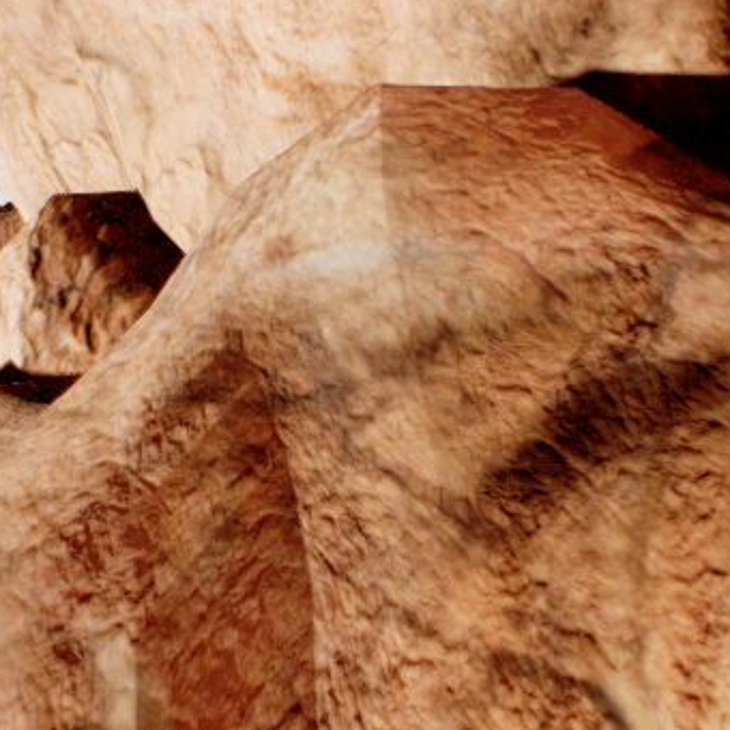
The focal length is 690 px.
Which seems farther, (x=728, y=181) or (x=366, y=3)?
(x=366, y=3)

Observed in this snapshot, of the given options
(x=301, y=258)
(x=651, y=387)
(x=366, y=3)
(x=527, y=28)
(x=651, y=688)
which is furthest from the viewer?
(x=366, y=3)

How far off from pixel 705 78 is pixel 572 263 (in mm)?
1701

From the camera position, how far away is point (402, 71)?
18.8ft

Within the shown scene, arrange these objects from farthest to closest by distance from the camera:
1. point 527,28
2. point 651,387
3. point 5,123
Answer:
1. point 5,123
2. point 527,28
3. point 651,387

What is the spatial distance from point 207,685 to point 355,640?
3.02 feet

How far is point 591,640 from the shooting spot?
360 centimetres

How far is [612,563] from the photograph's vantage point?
12.1ft

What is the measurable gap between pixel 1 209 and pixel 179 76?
3373cm

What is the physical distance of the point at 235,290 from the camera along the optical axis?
166 inches

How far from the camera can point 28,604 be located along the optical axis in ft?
13.3

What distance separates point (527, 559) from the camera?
380 centimetres

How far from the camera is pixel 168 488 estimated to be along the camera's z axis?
14.0 ft

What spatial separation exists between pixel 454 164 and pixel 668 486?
81.2 inches

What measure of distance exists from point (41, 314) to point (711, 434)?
24.4 ft

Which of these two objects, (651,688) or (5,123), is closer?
(651,688)

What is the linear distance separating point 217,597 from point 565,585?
2.03 meters

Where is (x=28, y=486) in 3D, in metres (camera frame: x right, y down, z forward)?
(-2.26, 0.82, 4.37)

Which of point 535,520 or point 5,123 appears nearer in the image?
point 535,520

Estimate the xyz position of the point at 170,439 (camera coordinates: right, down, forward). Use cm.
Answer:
(-127, 49, 431)

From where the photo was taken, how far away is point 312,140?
4.46 meters

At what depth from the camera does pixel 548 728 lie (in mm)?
3531

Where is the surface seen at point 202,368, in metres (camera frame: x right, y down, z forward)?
(-1.04, 0.03, 4.27)
